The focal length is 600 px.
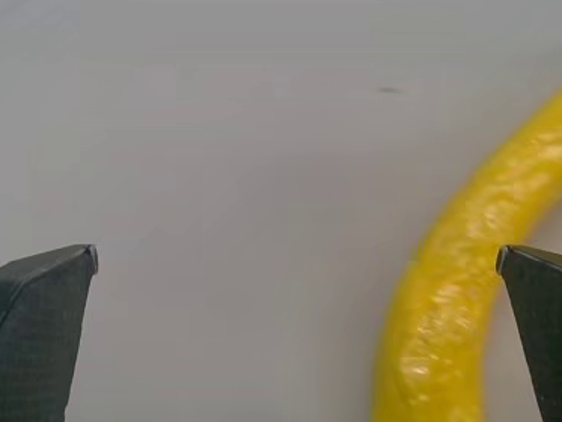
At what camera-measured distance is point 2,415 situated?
6.4cm

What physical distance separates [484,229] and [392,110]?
5.5 centimetres

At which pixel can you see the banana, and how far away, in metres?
(476, 374), 0.135 metres

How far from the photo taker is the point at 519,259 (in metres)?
0.098

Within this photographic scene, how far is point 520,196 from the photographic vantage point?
0.150 metres

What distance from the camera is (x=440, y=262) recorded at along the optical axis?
14.3 centimetres

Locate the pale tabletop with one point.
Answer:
(244, 73)

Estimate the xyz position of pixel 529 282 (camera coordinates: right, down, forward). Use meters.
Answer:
(0.039, 0.011, 0.094)

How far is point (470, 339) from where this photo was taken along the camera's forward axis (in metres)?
0.136

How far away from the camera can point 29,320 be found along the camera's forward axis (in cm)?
7.2

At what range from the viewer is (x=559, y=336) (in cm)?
8.3

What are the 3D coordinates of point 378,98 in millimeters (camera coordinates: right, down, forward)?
(31, -35, 189)

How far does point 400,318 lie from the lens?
0.139 metres
